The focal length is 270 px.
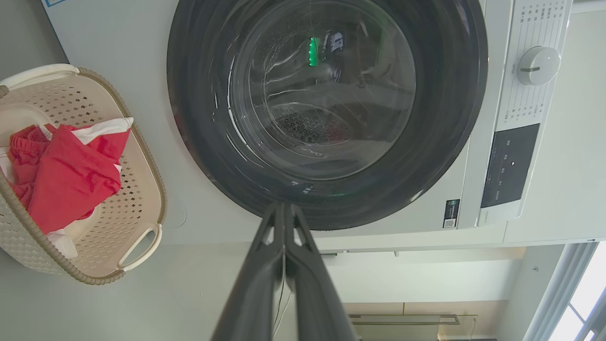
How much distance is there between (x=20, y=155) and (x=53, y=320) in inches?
10.86

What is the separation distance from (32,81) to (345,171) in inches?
17.07

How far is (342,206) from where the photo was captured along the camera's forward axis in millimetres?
438

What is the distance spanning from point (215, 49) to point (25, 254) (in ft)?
1.168

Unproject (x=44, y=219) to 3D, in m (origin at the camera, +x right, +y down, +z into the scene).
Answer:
(-0.322, 0.062, 0.299)

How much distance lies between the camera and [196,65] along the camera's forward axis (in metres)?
0.371

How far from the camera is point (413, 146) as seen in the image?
0.413 meters

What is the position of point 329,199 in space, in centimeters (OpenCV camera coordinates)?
(4.3, 4.9, 44.4)

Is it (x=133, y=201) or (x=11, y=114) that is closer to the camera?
(x=11, y=114)

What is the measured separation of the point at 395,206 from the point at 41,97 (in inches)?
21.00

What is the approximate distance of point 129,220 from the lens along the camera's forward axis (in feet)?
1.408

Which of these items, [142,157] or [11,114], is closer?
[11,114]

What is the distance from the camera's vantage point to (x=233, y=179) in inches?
17.38

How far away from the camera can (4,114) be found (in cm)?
30.6

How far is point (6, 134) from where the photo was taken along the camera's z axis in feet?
1.022

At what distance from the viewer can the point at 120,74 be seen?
395 mm

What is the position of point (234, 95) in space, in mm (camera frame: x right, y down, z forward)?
(-108, -118, 407)

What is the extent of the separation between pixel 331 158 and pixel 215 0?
289 millimetres

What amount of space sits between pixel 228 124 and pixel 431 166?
1.053ft

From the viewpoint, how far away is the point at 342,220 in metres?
0.433
